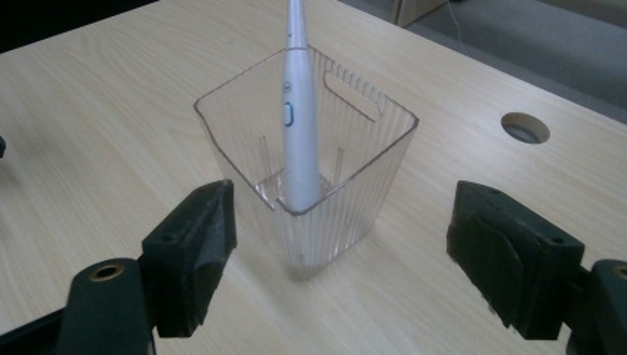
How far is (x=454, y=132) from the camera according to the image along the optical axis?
13.29 inches

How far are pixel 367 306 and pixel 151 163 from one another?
0.233 meters

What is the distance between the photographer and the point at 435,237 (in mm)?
264

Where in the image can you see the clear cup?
(355,178)

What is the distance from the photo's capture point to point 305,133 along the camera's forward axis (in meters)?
0.214

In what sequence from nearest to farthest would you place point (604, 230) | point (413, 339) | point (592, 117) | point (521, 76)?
1. point (413, 339)
2. point (604, 230)
3. point (592, 117)
4. point (521, 76)

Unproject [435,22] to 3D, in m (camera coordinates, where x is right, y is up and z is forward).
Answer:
(0.682, 0.858, 1.777)

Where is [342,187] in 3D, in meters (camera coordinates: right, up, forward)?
(0.015, -0.005, 0.159)

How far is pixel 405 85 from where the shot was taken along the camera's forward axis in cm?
38.6

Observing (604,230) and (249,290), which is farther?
(604,230)

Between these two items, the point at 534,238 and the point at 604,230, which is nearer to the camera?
the point at 534,238

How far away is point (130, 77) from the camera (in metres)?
0.386

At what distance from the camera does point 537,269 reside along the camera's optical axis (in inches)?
2.59

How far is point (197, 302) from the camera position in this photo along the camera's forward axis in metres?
0.070

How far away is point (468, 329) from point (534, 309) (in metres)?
0.183

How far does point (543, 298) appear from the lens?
0.066 meters

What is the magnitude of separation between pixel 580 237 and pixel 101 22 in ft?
2.063

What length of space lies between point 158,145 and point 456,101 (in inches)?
12.88
